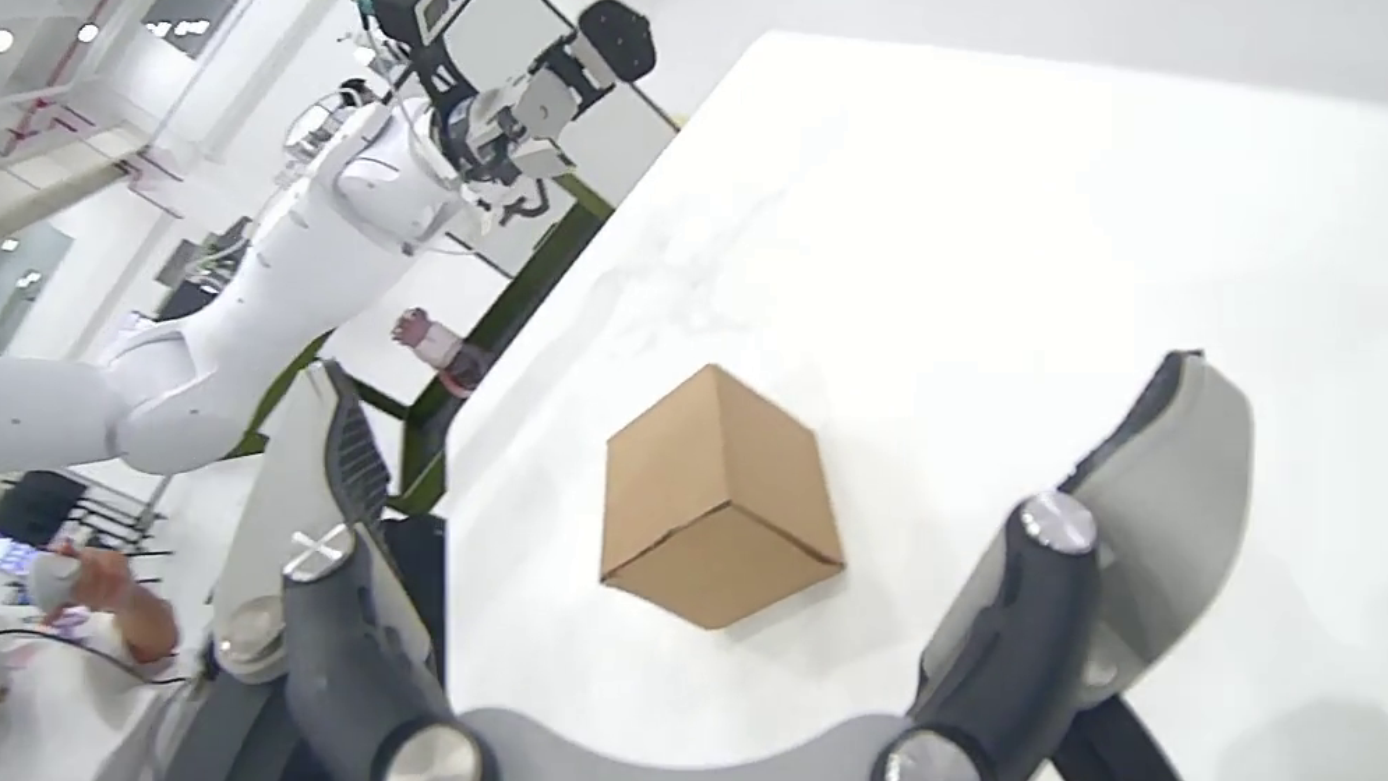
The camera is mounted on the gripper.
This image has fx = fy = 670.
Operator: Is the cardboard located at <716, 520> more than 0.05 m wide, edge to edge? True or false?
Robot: true
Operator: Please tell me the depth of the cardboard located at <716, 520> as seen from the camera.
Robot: around 10.7 in
